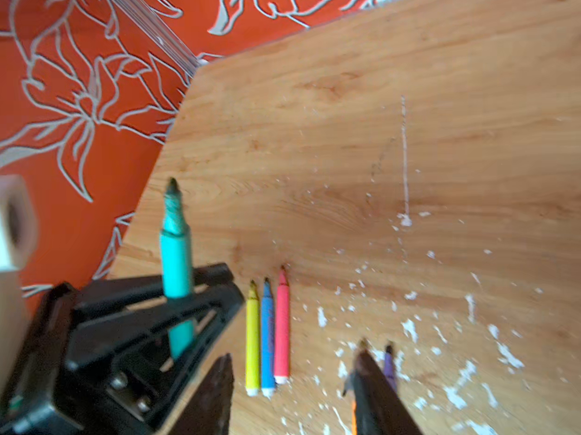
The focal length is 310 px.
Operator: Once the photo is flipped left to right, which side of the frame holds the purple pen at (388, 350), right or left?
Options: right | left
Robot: left
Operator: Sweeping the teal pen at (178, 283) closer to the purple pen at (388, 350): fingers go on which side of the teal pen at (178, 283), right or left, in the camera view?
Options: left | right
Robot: left
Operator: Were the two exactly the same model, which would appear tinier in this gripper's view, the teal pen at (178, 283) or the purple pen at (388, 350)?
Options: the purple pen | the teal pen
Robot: the purple pen
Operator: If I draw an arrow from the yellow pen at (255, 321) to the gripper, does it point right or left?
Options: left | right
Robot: right
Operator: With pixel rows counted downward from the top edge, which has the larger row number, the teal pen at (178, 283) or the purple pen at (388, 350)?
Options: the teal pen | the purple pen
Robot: the purple pen
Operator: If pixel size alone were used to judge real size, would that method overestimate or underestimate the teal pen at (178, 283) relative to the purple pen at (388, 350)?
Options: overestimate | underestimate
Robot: overestimate
